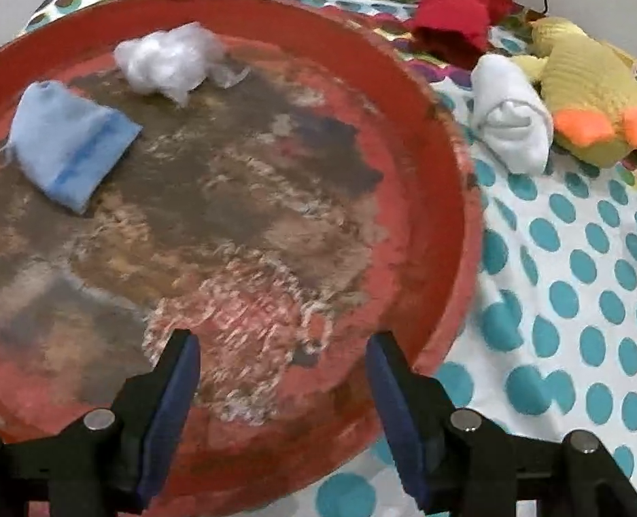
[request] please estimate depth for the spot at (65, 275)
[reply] The spot at (65, 275) sits about 0.179 meters away.
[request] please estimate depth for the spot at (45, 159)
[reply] The spot at (45, 159) sits about 0.176 meters away.
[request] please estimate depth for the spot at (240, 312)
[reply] The spot at (240, 312) sits about 0.187 meters away.
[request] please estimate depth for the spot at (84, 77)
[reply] The spot at (84, 77) sits about 0.245 meters away.
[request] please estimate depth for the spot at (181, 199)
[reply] The spot at (181, 199) sits about 0.210 meters away.
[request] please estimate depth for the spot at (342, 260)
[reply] The spot at (342, 260) sits about 0.207 meters away.
